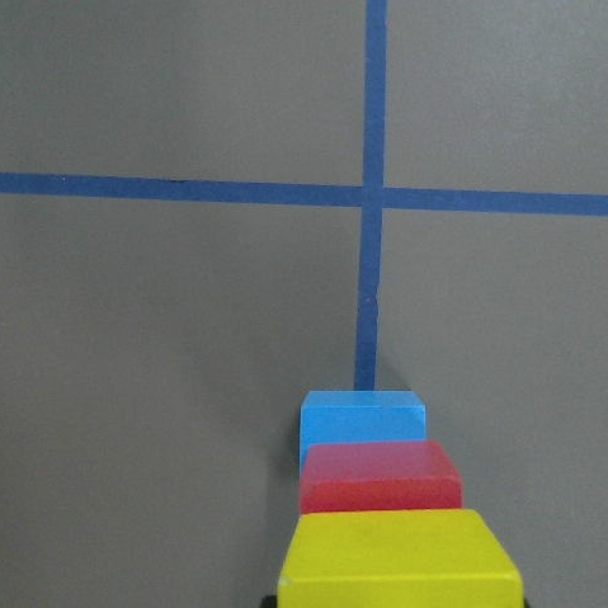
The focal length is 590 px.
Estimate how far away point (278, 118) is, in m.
0.279
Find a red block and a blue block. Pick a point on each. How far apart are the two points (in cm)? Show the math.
Red block: at (392, 475), depth ≈ 18.7 cm
Blue block: at (335, 416), depth ≈ 22.4 cm
Difference in the image plane ≈ 2.2 cm
Depth difference = 22.4 - 18.7 = 3.7 cm
Total distance = √(difference in the image plane² + depth difference²) = √(2.2² + 3.7²) = 4.3 cm
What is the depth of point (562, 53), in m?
0.277
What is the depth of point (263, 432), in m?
0.277
